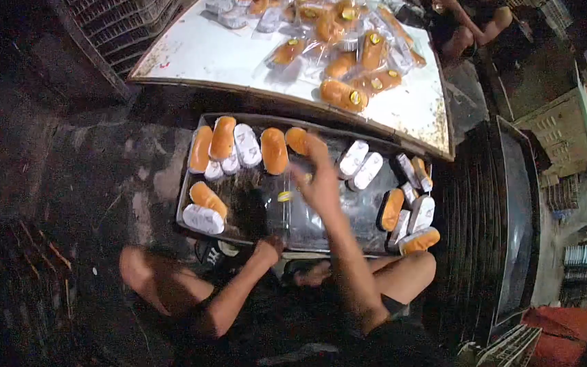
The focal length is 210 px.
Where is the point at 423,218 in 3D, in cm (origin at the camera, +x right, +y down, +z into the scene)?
(42.4, 10.9, 59.1)

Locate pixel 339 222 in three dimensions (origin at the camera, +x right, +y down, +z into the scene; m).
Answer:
(0.074, 0.062, 0.330)

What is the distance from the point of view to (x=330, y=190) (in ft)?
1.09

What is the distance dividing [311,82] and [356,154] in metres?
0.26

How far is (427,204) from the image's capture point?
23.26 inches

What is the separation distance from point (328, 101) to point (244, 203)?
0.39m

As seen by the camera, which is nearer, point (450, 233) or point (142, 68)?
point (142, 68)

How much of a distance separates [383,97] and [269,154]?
41.5 centimetres

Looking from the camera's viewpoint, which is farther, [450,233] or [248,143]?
[450,233]

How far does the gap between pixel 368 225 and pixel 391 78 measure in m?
0.50

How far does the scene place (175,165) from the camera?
30.37 inches

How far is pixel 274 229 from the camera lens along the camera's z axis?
0.62 metres

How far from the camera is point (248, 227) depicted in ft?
2.03

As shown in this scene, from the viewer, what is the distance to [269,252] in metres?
0.48

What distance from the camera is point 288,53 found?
1.893 feet

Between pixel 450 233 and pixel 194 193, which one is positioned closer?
pixel 194 193

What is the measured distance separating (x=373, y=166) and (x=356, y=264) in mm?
409

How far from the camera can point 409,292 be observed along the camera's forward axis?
17.52 inches

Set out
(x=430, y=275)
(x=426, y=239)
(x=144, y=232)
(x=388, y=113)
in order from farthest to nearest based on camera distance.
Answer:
(x=144, y=232) > (x=388, y=113) > (x=426, y=239) > (x=430, y=275)

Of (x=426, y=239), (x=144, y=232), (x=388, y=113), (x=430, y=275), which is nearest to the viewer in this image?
(x=430, y=275)

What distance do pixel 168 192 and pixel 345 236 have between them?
0.72 meters

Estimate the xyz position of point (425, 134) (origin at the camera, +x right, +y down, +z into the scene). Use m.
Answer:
(0.443, -0.172, 0.598)

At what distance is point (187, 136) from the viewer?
78.7cm
